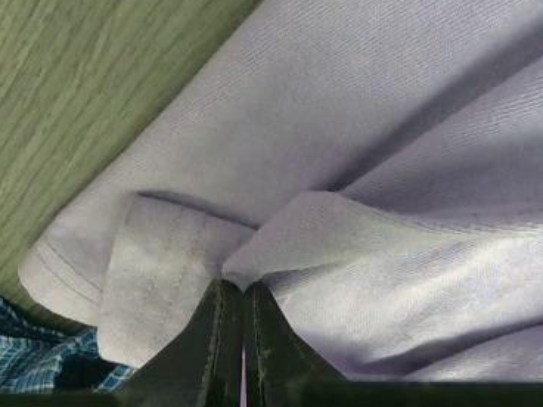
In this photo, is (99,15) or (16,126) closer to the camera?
(99,15)

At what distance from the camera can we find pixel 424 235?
129mm

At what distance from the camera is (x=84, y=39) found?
0.412ft

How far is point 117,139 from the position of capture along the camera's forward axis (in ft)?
0.47

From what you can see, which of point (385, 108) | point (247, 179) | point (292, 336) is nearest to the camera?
point (292, 336)

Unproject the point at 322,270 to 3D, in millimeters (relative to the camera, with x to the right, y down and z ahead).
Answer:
(13, 18, 152)

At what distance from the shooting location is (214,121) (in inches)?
5.14

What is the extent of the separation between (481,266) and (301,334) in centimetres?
5.9

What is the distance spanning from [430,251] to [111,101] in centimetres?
8.5

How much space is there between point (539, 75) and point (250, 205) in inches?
2.80

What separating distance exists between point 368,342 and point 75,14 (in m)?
0.12

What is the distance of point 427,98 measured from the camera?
117 mm

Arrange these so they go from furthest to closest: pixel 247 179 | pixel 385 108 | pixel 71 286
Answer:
pixel 71 286
pixel 247 179
pixel 385 108

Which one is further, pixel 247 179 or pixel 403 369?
pixel 403 369

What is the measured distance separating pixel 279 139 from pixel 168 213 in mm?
38

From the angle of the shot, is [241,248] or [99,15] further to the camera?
[241,248]

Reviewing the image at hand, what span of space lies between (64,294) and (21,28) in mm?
87

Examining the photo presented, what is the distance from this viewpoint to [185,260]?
15.4cm

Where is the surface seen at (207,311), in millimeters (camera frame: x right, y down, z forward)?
(-13, 21, 114)

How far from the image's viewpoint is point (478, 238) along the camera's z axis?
0.422ft

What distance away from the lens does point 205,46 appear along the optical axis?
122mm

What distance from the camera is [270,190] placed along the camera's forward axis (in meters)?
0.14

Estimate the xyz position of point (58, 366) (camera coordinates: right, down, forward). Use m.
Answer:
(-0.070, 0.053, 0.185)
